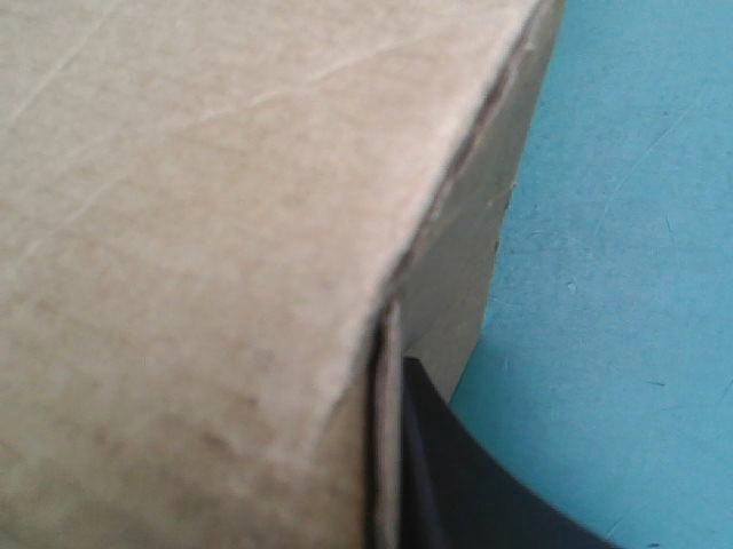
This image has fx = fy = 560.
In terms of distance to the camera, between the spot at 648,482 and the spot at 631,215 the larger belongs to the spot at 631,215.
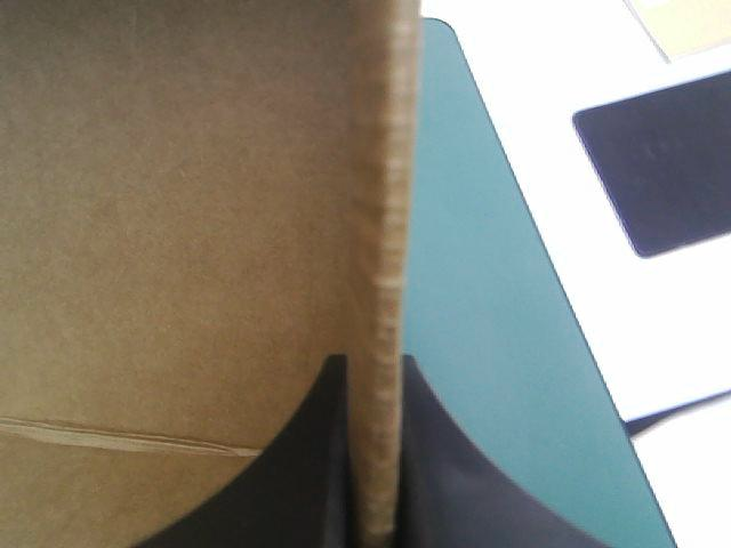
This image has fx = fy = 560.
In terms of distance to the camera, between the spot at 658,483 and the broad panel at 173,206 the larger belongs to the spot at 658,483.
